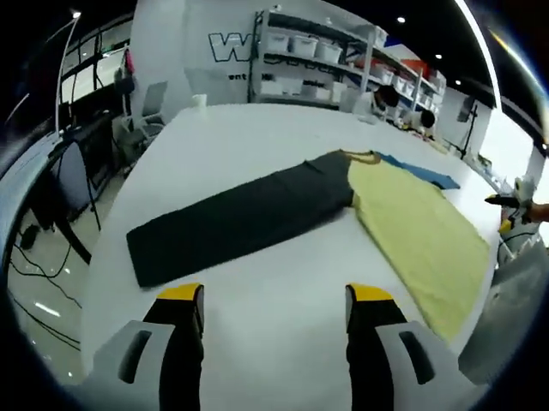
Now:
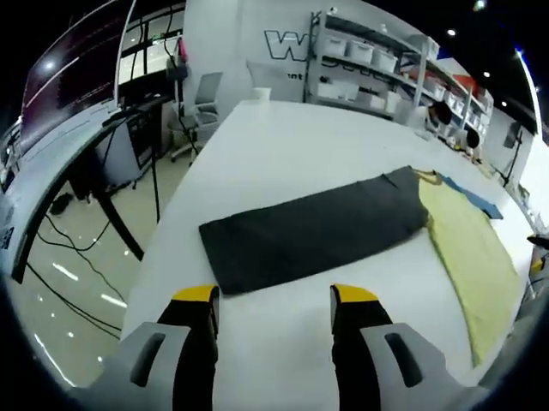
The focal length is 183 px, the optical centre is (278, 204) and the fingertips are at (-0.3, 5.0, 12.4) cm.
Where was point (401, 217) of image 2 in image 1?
[319, 201]
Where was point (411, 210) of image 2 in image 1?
[334, 192]
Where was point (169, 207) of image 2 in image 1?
[106, 221]
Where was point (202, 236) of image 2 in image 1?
[128, 243]
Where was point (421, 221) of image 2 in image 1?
[346, 202]
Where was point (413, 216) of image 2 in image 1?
[336, 198]
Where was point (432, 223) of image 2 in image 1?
[359, 203]
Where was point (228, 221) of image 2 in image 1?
[149, 225]
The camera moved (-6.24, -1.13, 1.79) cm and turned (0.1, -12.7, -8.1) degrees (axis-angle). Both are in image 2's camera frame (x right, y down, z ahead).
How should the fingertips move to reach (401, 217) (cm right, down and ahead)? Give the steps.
Same point in image 1: (319, 201)
Lens distortion: too large to triangulate
Depth by eye ~ 21.9 cm
Right of the camera ~ 17.7 cm
Down from the camera ~ 1.9 cm
Offset = (right, down, depth) - fingertips = (17.7, 1.9, 21.9) - (-0.3, 5.0, 12.4) = (18.0, -3.1, 9.5) cm
Between the fingers? no
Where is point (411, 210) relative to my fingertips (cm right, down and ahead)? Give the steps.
Same point in image 1: (334, 192)
Lens distortion: too large to triangulate
Depth by eye ~ 22.9 cm
Right of the camera ~ 20.7 cm
Down from the camera ~ 0.8 cm
Offset = (right, down, depth) - fingertips = (20.7, 0.8, 22.9) - (-0.3, 5.0, 12.4) = (21.0, -4.2, 10.5) cm
Between the fingers? no
